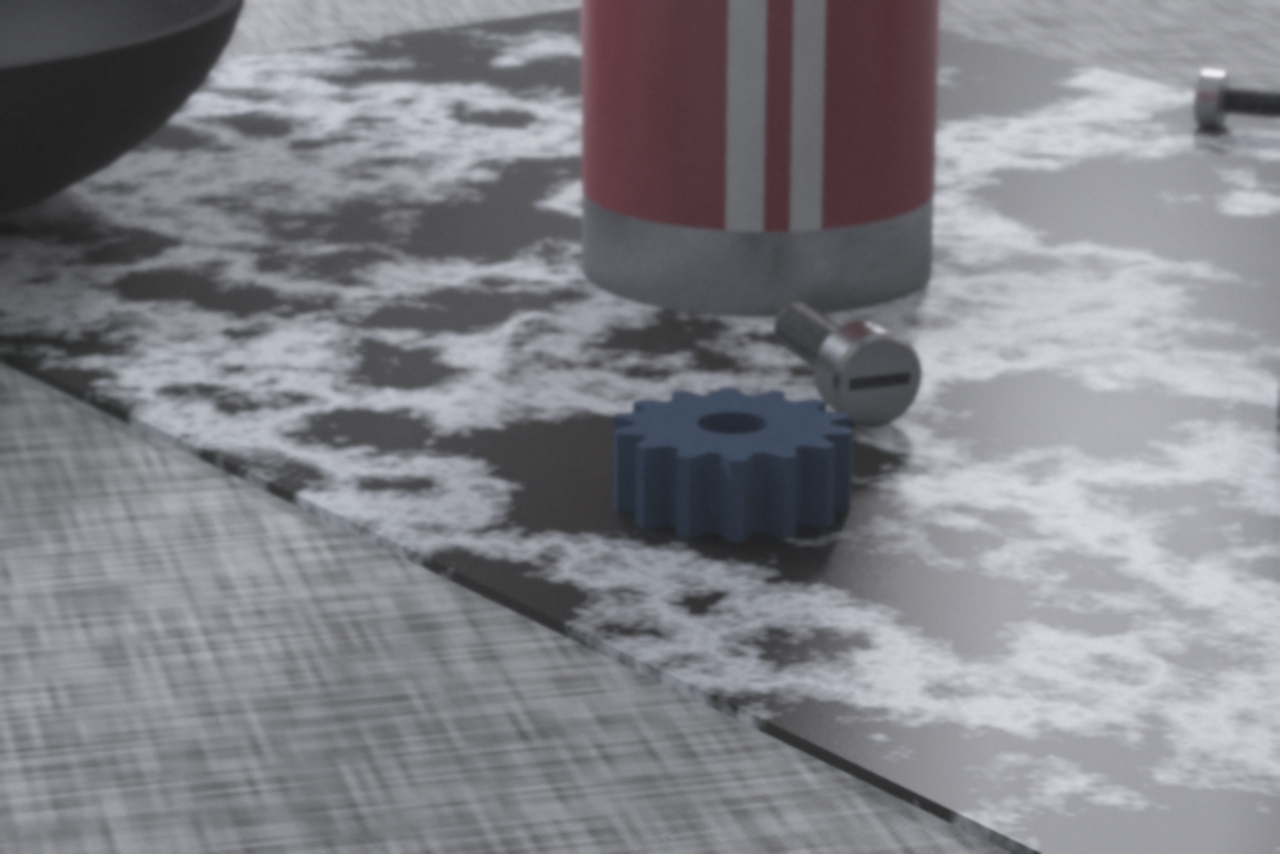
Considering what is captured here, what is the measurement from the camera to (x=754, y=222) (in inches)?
25.17

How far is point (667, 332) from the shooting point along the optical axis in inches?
25.02

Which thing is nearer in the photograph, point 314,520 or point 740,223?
point 314,520

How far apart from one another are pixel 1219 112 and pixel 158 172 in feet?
0.711

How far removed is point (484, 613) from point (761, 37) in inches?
6.02

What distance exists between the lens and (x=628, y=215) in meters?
0.649

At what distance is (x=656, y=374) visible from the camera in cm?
61.2

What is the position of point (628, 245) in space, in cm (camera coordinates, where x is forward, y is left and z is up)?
(65.1, 0.2, 3.1)

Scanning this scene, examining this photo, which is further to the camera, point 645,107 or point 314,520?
point 645,107

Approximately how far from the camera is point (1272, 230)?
0.701 m

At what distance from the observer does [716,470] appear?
536mm

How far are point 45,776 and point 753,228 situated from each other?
21.6cm

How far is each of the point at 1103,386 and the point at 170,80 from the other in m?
0.182

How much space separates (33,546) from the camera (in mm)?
538

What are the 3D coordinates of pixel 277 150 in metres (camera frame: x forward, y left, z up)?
(0.757, 0.073, 0.055)

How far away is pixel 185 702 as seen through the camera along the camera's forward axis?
482 millimetres

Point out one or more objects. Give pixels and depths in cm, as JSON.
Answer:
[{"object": "gear", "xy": [732, 463], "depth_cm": 53.2}]

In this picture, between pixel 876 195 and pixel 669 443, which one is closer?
pixel 669 443
